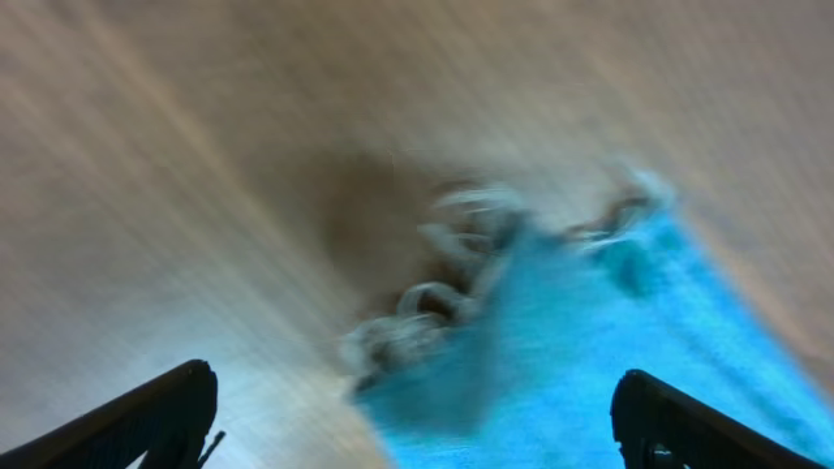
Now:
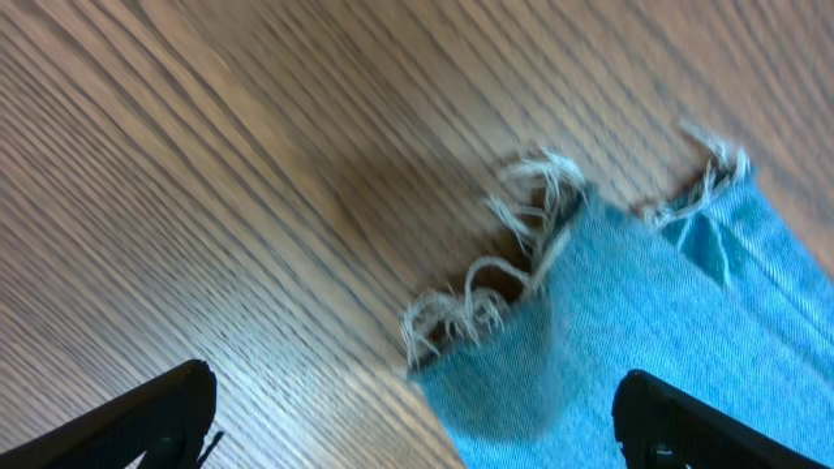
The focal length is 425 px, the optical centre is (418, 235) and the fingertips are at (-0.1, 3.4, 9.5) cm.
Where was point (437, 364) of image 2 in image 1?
[379, 384]
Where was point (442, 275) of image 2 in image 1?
[381, 298]
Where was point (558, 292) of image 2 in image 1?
[494, 315]
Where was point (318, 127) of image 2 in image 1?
[268, 154]
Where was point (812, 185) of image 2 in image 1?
[728, 213]
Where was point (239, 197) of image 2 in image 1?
[187, 218]
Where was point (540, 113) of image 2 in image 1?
[475, 144]
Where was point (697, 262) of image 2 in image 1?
[624, 285]
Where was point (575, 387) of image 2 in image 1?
[506, 406]
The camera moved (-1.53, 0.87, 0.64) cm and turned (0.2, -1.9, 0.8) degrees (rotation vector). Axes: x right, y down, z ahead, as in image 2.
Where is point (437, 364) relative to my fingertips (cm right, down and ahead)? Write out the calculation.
Match in image 1: (379, 384)
Lens distortion: small
Corrected for the turn = (379, 384) rotated by (-0.2, 1.9, -0.8) degrees = (395, 386)
Shift in x = 395 − 437 = -42 px
Pixels from centre = 395 − 418 = -23 px
Depth = (focal length × move right − pixels from centre × move ahead) / shift = (425 × (-1.53) − (-23) × 0.64) / (-42) = (-650.25 − (-14.72)) / (-42) = -635.53 / (-42) = 15.1 cm
Right of the camera = (x − centre x) × depth / focal length = (437 − 418) × 15.1 / 425 = 0.7 cm
Down from the camera = (y − centre y) × depth / focal length = (364 − 235) × 15.1 / 425 = 4.6 cm
Offset = (right, down, depth) − fingertips = (0.7, 4.6, 15.1) − (-0.1, 3.4, 9.5) = (0.8, 1.2, 5.6) cm
Would closing now pinch that exact spot? no
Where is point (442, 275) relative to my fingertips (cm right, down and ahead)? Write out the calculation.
Match in image 1: (381, 298)
Lens distortion: small
Corrected for the turn = (381, 298) rotated by (-0.2, 1.9, -0.8) degrees = (396, 300)
Shift in x = 396 − 442 = -46 px
Pixels from centre = 396 − 418 = -22 px
Depth = (focal length × move right − pixels from centre × move ahead) / shift = (425 × (-1.53) − (-22) × 0.64) / (-46) = (-650.25 − (-14.08)) / (-46) = -636.17 / (-46) = 13.8 cm
Right of the camera = (x − centre x) × depth / focal length = (442 − 418) × 13.8 / 425 = 0.8 cm
Down from the camera = (y − centre y) × depth / focal length = (275 − 235) × 13.8 / 425 = 1.3 cm
Offset = (right, down, depth) − fingertips = (0.8, 1.3, 13.8) − (-0.1, 3.4, 9.5) = (0.9, -2.1, 4.3) cm
Would closing now pinch that exact spot? no
